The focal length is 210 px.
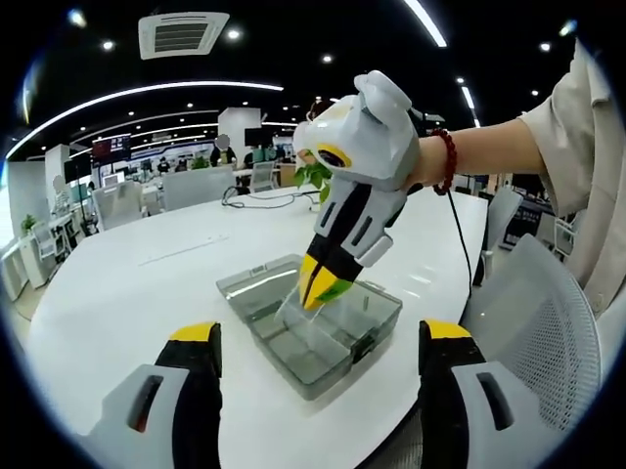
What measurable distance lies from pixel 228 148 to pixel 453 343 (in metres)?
4.53

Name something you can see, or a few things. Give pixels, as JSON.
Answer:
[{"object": "thin clear divider", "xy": [294, 311]}, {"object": "open clear-grey plastic box", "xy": [377, 317]}]

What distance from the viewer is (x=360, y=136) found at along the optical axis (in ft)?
0.39

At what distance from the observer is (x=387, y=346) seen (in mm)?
224

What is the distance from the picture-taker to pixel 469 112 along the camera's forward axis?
3588 millimetres

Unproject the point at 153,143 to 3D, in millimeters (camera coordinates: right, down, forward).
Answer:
(-4870, -2669, 4168)

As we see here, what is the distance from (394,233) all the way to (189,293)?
55.1cm

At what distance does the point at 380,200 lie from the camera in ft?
0.51

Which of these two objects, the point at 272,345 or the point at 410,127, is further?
the point at 272,345

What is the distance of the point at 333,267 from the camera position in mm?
169

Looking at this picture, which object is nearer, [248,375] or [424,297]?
[248,375]

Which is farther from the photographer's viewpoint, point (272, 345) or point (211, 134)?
point (211, 134)

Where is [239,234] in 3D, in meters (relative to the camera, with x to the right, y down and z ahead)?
(-0.236, 0.001, 0.585)

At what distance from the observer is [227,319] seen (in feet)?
0.87

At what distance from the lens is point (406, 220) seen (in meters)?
0.71

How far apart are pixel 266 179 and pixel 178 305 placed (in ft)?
9.85

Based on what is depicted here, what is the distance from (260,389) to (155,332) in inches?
7.47

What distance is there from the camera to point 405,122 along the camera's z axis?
0.381 feet
